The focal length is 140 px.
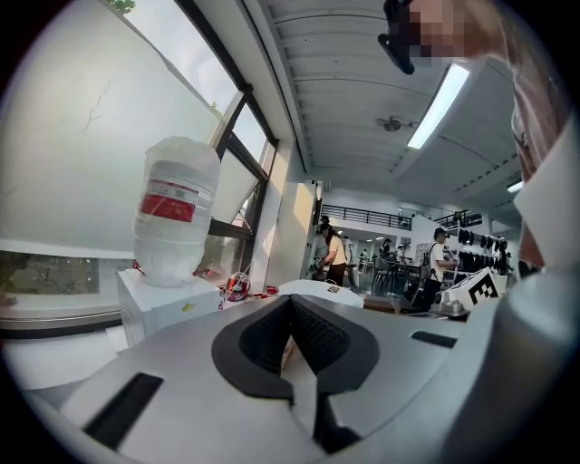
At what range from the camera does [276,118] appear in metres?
1.494

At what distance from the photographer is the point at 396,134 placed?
1.499 metres

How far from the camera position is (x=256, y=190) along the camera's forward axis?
1.812 metres

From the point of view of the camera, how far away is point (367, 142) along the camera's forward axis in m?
1.890

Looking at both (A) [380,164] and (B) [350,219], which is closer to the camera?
(A) [380,164]

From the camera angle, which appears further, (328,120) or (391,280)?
(391,280)

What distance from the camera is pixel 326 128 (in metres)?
1.830

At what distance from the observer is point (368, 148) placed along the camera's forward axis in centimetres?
201.2

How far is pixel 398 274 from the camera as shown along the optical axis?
2963 millimetres

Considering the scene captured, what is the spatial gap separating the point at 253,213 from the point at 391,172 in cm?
299.1

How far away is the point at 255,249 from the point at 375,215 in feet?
13.877

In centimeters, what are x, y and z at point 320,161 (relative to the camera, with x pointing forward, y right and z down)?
(279.4, 68.8, -152.1)

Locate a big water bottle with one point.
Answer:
[175, 213]

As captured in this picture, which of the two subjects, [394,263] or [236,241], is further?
[394,263]

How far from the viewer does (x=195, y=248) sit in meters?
0.384

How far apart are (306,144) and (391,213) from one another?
12.096 feet

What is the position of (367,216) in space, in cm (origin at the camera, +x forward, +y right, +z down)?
(423.3, 263.9, -48.7)

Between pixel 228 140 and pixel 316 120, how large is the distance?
147.1 cm
